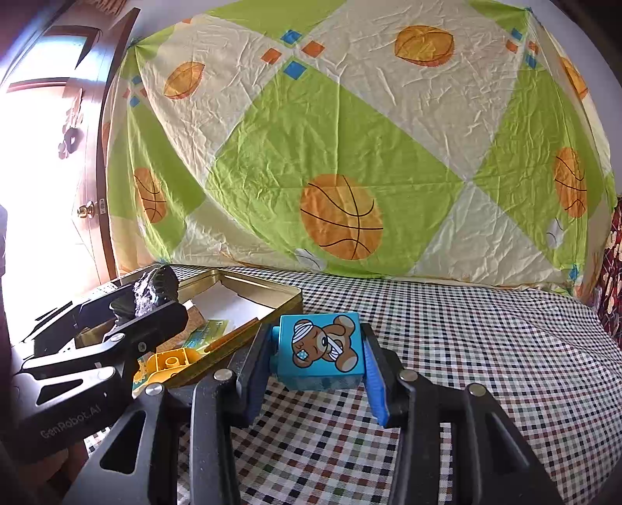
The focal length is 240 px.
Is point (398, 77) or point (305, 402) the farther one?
point (398, 77)

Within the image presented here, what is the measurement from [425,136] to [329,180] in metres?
0.197

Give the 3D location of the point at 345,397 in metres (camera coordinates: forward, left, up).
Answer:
(0.201, -0.030, -0.123)

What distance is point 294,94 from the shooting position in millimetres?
368

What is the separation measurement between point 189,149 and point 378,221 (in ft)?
1.465

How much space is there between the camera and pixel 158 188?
20.06 inches

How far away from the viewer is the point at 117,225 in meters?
0.564

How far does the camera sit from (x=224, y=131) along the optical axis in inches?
16.50

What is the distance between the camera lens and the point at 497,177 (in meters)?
0.325

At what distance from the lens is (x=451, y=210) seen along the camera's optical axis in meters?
0.371

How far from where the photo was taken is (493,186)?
1.090 ft

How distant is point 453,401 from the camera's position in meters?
0.064

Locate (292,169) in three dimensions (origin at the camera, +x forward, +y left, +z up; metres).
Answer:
(0.417, 0.039, 0.181)

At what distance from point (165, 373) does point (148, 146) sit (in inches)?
24.22

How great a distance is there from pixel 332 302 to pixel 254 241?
0.765 feet

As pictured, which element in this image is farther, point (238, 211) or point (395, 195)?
point (238, 211)

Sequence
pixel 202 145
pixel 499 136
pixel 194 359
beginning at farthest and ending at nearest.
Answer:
pixel 202 145 → pixel 499 136 → pixel 194 359
